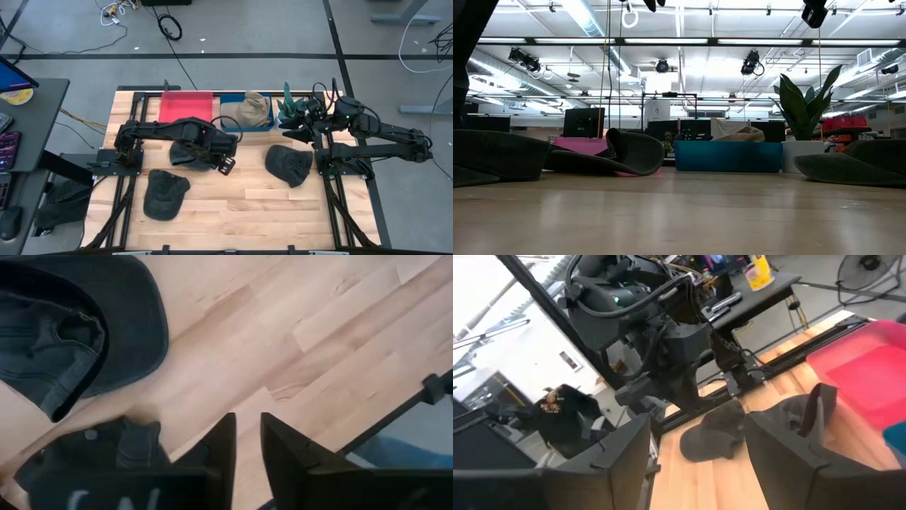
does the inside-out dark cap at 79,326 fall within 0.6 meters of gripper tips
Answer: Yes.
